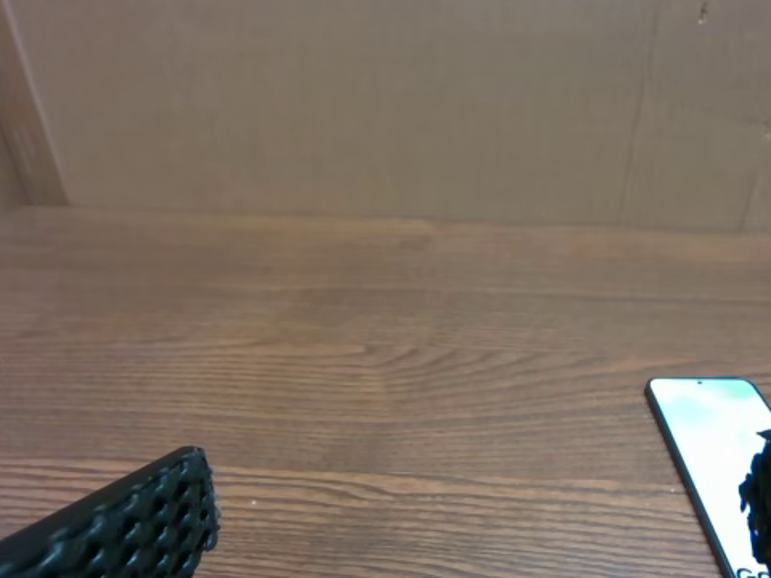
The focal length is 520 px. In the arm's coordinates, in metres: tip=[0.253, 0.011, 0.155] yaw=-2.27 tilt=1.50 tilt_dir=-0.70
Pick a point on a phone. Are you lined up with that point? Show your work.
Phone: at (712, 410)
Where the gripper would land if lowered vertically: below the picture
Error right in the picture ≈ 0.169 m
Error up in the picture ≈ 0.191 m
Picture right, in the arm's axes = (cos(yaw), sin(yaw)) = (cos(-2.27), sin(-2.27)) = (-0.644, -0.765)
Picture up, in the arm's axes = (-sin(yaw), cos(yaw)) = (0.765, -0.644)
Move = error right × picture right + error up × picture up = 0.169 × (-0.644, -0.765) + 0.191 × (0.765, -0.644) = (0.037, -0.252) m
Target = tip + move = (0.253, 0.011) + (0.037, -0.252) = (0.290, -0.241) m
Distance to move = √(0.037² + (-0.252)²) = 0.255 m
Lined up (within 0.02 m)? 0.255 ≥ 0.02, so no
